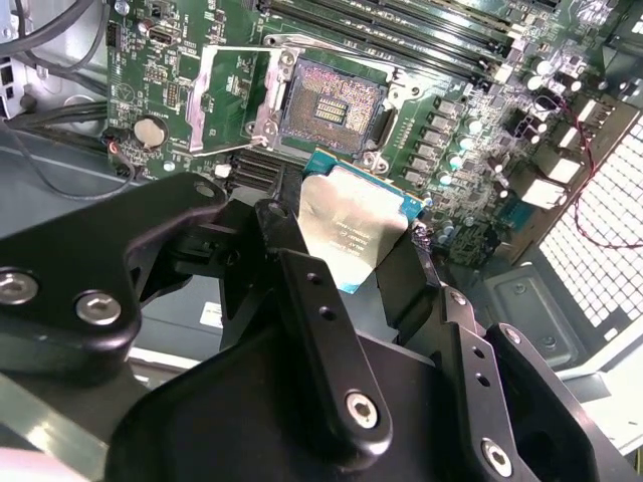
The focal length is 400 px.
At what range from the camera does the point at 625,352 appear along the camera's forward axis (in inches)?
7.58

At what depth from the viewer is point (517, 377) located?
0.100 m

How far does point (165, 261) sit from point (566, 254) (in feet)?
0.805

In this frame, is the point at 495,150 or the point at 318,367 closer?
the point at 318,367

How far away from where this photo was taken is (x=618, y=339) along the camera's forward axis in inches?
7.42

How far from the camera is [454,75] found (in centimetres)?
24.5

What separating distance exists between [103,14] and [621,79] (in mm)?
299

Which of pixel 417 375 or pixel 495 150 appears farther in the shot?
pixel 495 150

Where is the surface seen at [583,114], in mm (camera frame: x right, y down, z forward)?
(163, -77, 244)

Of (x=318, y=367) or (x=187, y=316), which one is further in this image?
(x=187, y=316)

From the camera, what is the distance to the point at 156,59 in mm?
245

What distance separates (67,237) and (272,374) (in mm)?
45

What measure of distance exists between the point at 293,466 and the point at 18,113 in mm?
321

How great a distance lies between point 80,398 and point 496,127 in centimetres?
27.6

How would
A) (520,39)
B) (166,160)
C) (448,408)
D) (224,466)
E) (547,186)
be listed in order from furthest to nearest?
(166,160) → (547,186) → (520,39) → (448,408) → (224,466)

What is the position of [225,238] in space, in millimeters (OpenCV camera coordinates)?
(-25, 0, 105)

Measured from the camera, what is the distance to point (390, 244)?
0.477 ft

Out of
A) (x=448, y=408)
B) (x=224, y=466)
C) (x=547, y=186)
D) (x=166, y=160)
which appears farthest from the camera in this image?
(x=166, y=160)

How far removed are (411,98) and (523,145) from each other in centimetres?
8.7

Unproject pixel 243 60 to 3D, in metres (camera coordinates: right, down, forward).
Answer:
(-0.047, -0.110, 0.245)

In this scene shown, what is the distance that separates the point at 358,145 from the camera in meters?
0.272

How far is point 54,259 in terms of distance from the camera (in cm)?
6.6

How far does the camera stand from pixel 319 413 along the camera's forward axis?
2.39 inches
